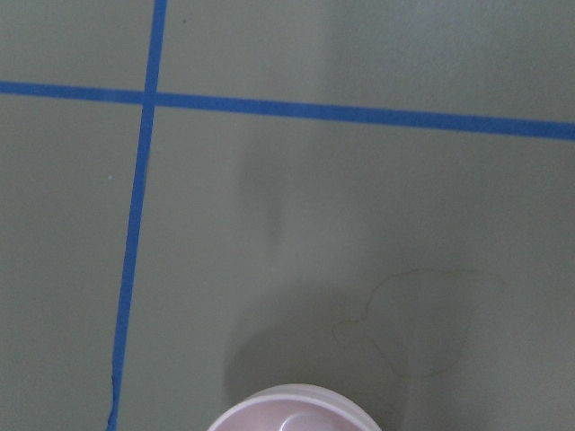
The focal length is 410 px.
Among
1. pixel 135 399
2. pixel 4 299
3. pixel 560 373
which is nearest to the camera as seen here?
pixel 560 373

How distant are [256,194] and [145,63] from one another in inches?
5.05

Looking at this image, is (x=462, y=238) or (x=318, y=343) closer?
(x=462, y=238)

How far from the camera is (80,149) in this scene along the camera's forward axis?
31.6cm

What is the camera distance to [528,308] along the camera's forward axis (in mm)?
246

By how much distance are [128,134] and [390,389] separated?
0.255m

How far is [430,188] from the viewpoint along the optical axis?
0.846 ft

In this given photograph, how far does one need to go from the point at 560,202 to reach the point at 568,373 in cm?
10.1

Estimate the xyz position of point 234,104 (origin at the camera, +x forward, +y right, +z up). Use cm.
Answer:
(28.7, -3.6, 7.6)

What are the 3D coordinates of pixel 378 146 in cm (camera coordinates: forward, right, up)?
(26.5, 5.8, 4.3)

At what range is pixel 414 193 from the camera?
10.24 inches

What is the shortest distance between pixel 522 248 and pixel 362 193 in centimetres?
10.0

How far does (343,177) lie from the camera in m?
0.270

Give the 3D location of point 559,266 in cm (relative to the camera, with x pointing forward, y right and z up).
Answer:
(24.2, 15.9, -3.1)

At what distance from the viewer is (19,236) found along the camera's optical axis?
13.02 inches

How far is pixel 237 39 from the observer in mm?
285

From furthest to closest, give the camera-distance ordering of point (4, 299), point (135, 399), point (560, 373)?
point (4, 299) > point (135, 399) > point (560, 373)

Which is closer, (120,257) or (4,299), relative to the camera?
(120,257)

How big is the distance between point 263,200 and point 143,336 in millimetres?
137

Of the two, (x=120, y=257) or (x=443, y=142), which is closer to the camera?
(x=443, y=142)

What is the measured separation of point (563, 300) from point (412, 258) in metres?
0.088

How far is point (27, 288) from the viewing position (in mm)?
330

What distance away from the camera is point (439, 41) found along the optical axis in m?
0.255
